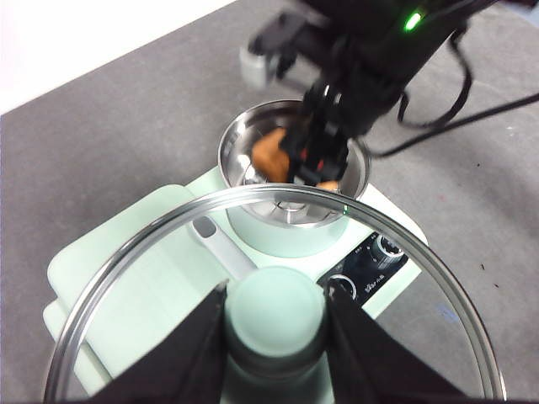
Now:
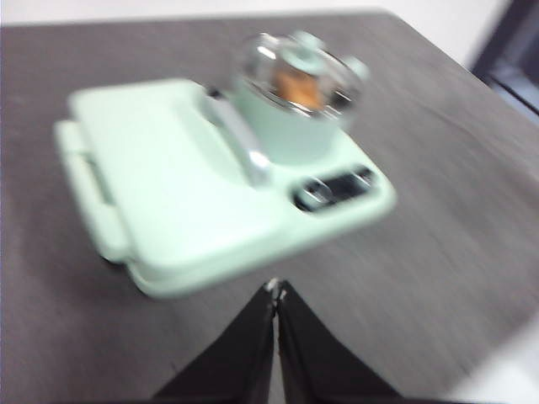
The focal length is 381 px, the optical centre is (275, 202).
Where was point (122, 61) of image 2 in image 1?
[83, 141]
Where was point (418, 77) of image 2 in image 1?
hidden
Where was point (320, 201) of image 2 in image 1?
hidden
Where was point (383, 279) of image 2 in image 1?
[433, 349]
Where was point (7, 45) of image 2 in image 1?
out of view
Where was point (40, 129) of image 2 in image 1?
[23, 274]
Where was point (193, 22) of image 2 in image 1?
[146, 49]
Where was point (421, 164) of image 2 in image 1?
[448, 168]
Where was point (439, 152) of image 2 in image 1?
[466, 142]
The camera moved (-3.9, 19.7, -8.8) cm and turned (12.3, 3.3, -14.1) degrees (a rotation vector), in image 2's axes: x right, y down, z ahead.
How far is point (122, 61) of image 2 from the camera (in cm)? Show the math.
Match in image 1: (83, 141)
Lens distortion: small
With the camera's turn undone = (83, 141) rotated by (-12.3, -3.3, 14.1) degrees = (71, 174)
Disparity in y = 174 − 61 = 113 px
Pixels from centre = 174 − 202 = -28 px
Depth = (focal length × move down − pixels from centre × move ahead) ÷ disparity = (381 × 19.7 − (-28) × (-8.8)) ÷ 113 = (7505.7 − 246.4) ÷ 113 = 7259.3 ÷ 113 = 64.2 cm
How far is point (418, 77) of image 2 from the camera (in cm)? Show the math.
Match in image 1: hidden, so can't triangulate
Estimated depth ≈ 86.8 cm
